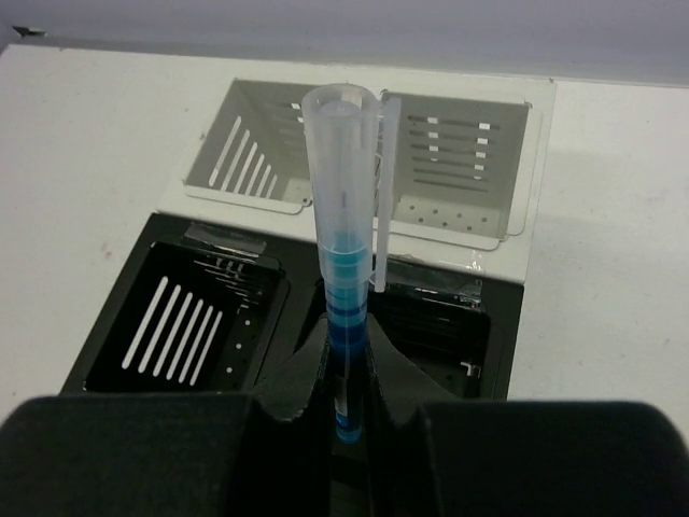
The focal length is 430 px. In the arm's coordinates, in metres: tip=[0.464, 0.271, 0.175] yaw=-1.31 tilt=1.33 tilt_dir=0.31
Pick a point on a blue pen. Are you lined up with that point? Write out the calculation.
Blue pen: at (347, 269)
Where the gripper would land, going straight down: (349, 316)
Error right in the picture ≈ 0.010 m
Error up in the picture ≈ -0.004 m
Picture right, in the arm's axes = (cos(yaw), sin(yaw)) = (cos(-1.31), sin(-1.31)) = (0.258, -0.966)
Picture up, in the arm's axes = (-sin(yaw), cos(yaw)) = (0.966, 0.258)
Move = error right × picture right + error up × picture up = 0.010 × (0.258, -0.966) + (-0.004) × (0.966, 0.258) = (-0.001, -0.011) m
Goal = tip + move = (0.464, 0.271) + (-0.001, -0.011) = (0.463, 0.260) m
Distance to move = √((-0.001)² + (-0.011)²) = 0.011 m
Lined up (within 0.02 m)? 0.011 < 0.02, so yes
